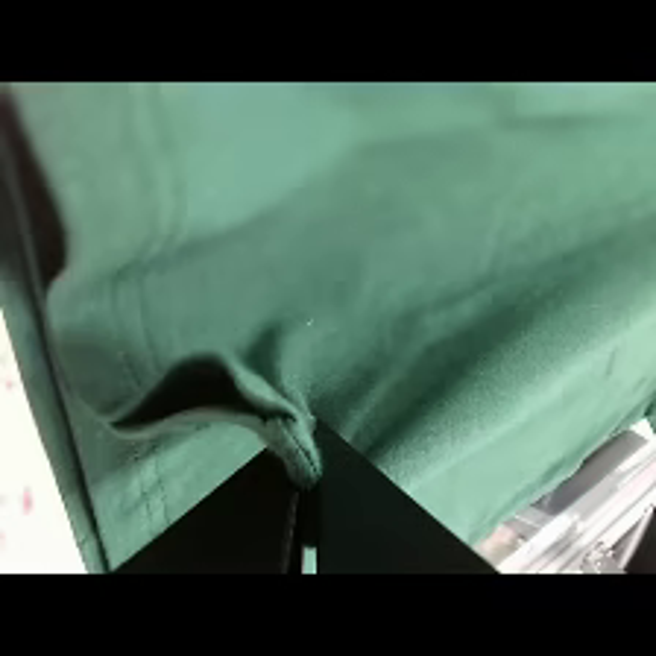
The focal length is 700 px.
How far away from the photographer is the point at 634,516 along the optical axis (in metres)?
0.69

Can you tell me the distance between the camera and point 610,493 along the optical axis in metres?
0.64

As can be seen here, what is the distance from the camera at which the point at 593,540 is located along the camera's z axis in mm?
660

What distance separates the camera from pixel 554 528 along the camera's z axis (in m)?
0.59
